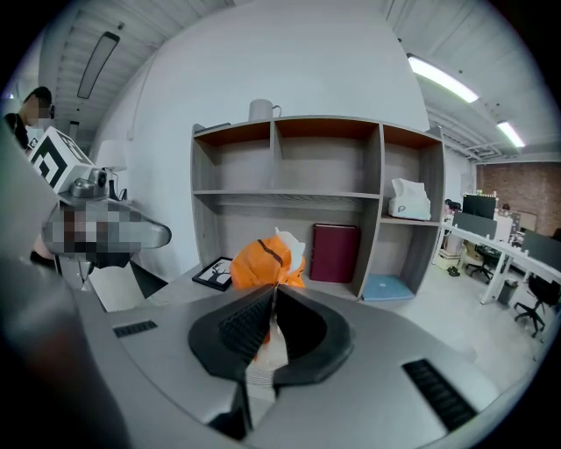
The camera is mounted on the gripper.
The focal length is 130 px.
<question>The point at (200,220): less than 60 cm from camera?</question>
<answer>yes</answer>
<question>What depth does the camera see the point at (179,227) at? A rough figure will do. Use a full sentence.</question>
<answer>The point at (179,227) has a depth from the camera of 66 cm.</answer>
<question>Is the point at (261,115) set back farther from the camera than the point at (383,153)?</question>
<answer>yes</answer>
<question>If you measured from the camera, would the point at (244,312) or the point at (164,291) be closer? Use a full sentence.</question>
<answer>The nearer to the camera, of the point at (244,312) and the point at (164,291), is the point at (244,312).</answer>
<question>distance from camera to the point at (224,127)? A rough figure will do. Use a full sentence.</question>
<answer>The estimated depth of the point at (224,127) from the camera is 36 cm.</answer>
